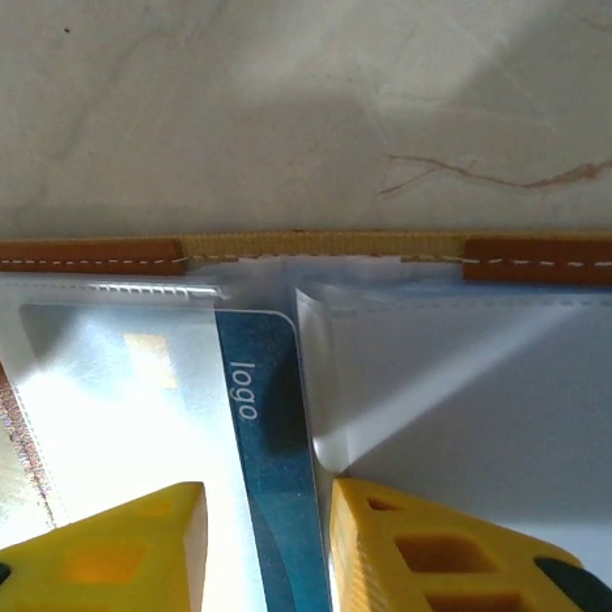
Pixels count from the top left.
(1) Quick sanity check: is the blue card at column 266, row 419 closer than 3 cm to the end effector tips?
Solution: yes
